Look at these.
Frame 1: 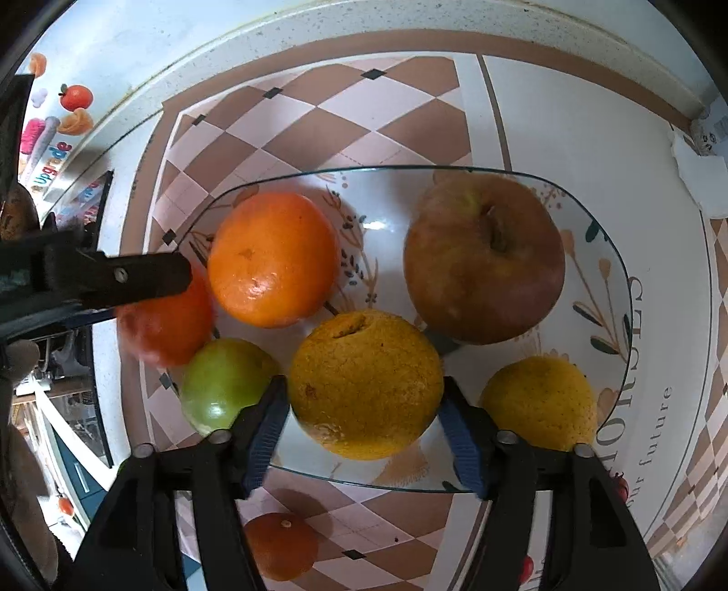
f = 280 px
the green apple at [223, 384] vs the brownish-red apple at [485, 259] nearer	The brownish-red apple.
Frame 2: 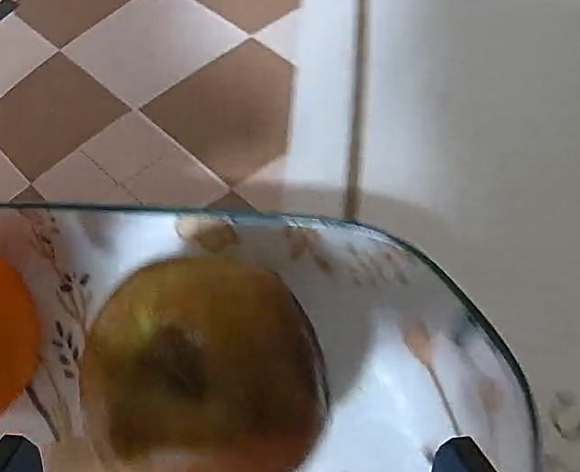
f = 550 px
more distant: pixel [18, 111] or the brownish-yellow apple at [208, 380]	Pixel [18, 111].
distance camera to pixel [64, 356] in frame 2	179 millimeters.
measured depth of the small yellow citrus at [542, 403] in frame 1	82 millimeters.
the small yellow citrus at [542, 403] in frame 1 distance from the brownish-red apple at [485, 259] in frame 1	56 millimeters.
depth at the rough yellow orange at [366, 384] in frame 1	85 millimeters.
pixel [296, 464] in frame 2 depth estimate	119 millimeters.
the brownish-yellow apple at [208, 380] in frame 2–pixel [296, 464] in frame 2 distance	30 millimeters.
